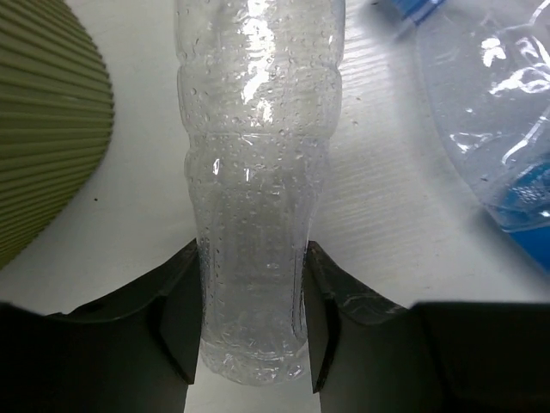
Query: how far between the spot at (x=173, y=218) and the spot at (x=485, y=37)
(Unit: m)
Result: Approx. 0.175 m
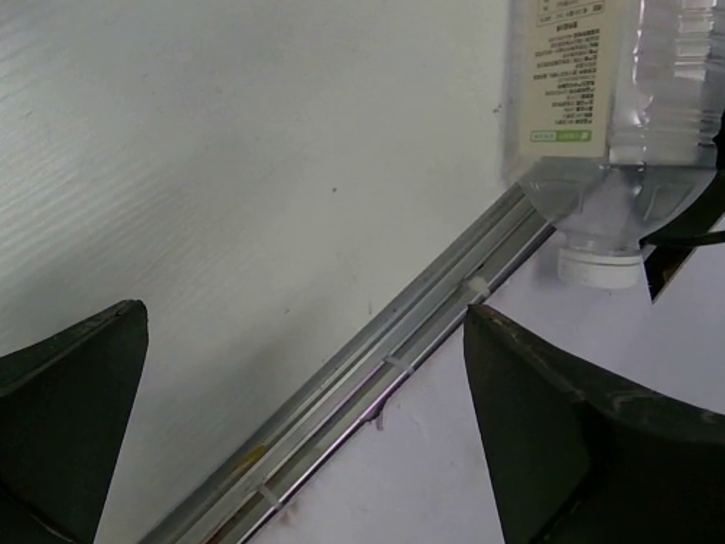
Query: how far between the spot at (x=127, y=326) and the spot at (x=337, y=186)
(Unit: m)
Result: Approx. 0.148 m
